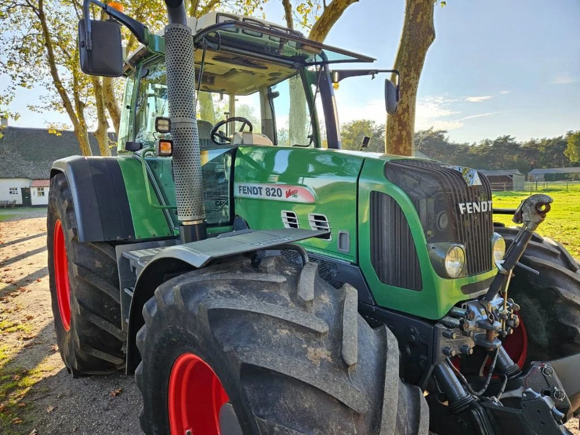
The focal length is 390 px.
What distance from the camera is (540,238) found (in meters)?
2.56

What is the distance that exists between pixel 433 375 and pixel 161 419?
4.12 feet

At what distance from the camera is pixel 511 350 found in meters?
2.52

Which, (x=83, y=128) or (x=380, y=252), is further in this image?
(x=83, y=128)

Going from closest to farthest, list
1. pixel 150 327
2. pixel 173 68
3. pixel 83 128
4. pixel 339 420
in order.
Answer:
pixel 339 420
pixel 150 327
pixel 173 68
pixel 83 128

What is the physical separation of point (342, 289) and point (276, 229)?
46 cm

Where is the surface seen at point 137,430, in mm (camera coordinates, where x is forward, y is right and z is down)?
(2545, -994, 1394)

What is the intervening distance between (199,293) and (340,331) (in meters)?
0.53

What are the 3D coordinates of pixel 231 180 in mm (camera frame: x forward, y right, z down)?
(2564, -386, -244)

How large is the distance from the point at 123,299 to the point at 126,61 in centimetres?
187

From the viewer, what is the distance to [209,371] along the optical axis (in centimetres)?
182

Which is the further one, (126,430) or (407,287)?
(126,430)

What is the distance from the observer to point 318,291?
1.47 metres

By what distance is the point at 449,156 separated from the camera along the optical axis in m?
46.5

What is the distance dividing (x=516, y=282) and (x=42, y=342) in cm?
437

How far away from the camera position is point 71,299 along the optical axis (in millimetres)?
2861

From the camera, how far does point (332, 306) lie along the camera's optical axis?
1.41 m

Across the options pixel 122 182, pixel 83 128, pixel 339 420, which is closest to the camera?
pixel 339 420

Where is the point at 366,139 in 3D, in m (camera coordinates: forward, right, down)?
(3.29, 0.65, -0.66)

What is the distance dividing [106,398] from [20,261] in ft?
23.8

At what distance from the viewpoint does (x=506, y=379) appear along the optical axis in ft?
6.08

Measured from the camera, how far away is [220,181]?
2.62m

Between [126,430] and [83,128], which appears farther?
[83,128]
